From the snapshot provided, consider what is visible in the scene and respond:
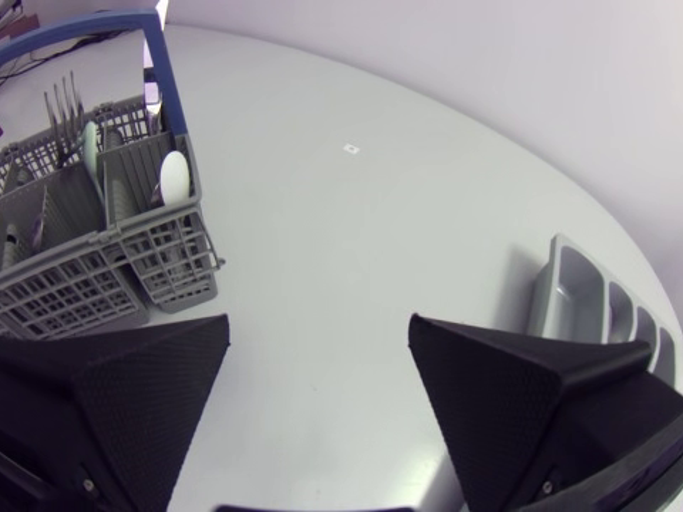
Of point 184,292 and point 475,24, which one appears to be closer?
point 184,292

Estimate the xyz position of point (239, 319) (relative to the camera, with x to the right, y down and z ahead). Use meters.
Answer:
(-0.081, 0.052, 0.249)

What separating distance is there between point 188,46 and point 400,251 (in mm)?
647

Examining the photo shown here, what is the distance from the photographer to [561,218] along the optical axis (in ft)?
1.37

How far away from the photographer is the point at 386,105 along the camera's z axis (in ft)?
1.61

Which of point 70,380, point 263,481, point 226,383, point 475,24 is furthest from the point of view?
point 475,24

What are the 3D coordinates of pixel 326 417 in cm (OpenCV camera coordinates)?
(-1.0, 11.9, 21.8)

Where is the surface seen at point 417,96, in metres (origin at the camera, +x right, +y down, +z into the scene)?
(0.146, -0.296, 0.540)

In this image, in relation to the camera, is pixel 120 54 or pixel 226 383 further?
pixel 120 54

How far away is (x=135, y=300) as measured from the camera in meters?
0.20

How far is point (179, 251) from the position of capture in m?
0.19

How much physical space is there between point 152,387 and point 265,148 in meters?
0.36

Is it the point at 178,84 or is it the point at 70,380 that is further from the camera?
the point at 178,84

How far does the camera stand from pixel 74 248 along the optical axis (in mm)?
138

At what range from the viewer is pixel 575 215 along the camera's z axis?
43.4cm

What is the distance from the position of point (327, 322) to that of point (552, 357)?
0.724 feet

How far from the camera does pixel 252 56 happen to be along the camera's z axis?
1.772 ft

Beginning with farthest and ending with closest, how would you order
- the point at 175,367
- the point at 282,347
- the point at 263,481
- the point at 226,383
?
the point at 282,347 → the point at 226,383 → the point at 263,481 → the point at 175,367

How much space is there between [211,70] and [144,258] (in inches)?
18.35

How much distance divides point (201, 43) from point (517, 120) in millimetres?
688

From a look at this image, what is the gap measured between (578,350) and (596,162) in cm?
64.5

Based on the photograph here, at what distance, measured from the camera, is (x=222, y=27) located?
0.62 m

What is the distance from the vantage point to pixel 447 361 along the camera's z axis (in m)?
0.08
